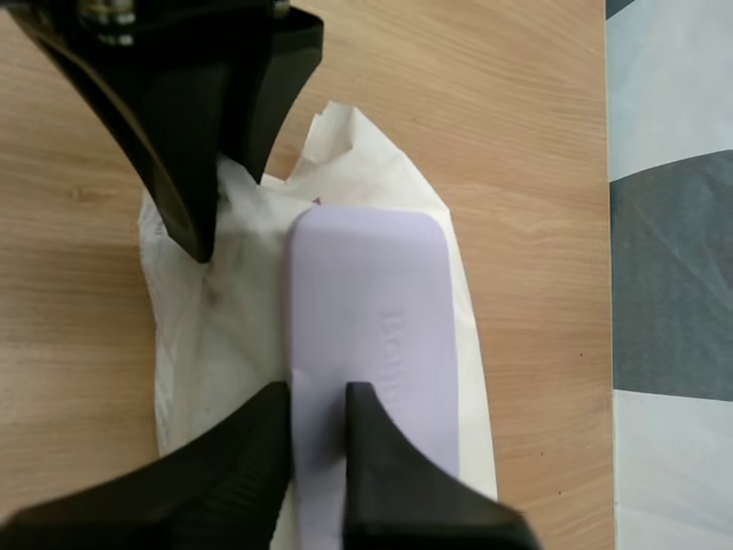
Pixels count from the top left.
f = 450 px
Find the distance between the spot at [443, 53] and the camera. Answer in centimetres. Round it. ~25 cm.
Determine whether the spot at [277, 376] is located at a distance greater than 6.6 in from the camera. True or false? False.
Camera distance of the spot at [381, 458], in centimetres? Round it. ~7 cm.
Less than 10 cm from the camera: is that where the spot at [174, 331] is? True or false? False.
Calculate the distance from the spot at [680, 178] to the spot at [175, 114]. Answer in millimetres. ~320 mm.
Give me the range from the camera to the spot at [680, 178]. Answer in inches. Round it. ~11 in.
